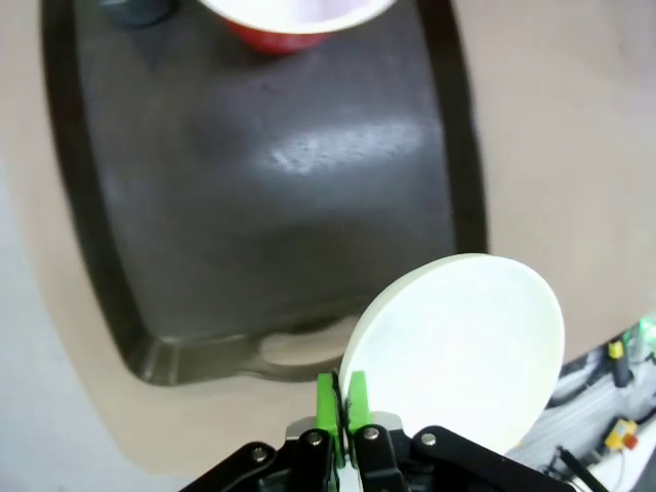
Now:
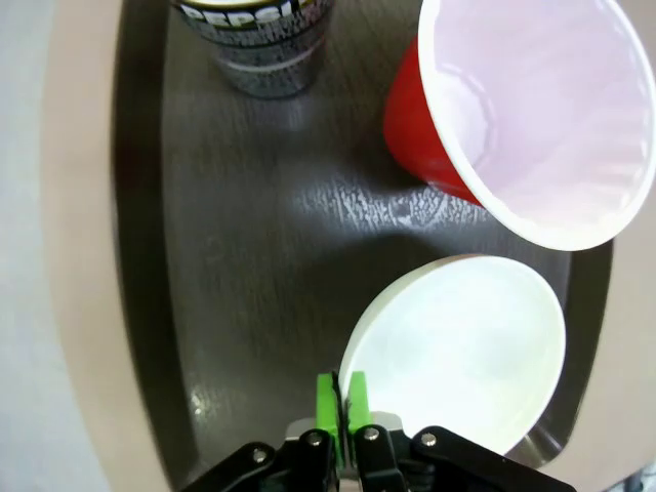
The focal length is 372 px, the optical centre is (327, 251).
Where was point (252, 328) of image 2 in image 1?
[161, 199]
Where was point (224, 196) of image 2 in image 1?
[126, 101]
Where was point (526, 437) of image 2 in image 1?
hidden
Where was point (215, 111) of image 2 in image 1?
[113, 44]
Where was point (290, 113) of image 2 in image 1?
[165, 32]
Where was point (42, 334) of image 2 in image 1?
[10, 255]
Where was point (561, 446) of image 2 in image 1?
hidden
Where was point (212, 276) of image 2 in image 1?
[125, 163]
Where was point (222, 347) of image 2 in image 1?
[142, 221]
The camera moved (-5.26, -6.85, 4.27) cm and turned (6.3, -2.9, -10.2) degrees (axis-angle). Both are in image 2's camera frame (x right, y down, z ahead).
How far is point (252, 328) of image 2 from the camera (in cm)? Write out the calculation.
In image 1: (161, 199)
Lens distortion: too large to triangulate
Depth ≈ 19.5 cm
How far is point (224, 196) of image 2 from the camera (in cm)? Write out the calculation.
In image 1: (126, 101)
Lens distortion: too large to triangulate
Depth ≈ 18.2 cm
